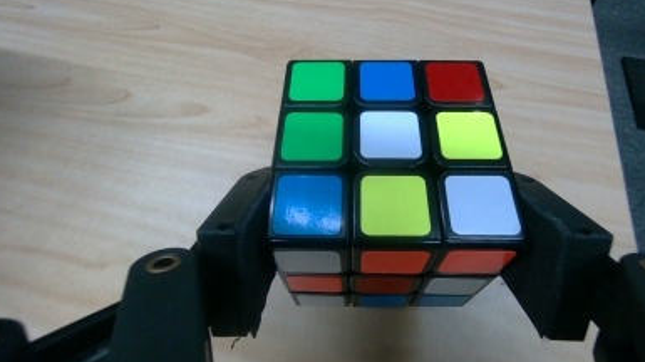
Input: How wide is the cube at (396,230), so I know how far to open the claw?
(a) 0.05 metres
(b) 0.03 metres
(c) 0.01 metres
Output: (a) 0.05 metres
Input: What's the depth to the cube at (396,230)?
(a) 0.05 metres
(b) 0.07 metres
(c) 0.10 metres
(d) 0.04 metres
Output: (b) 0.07 metres
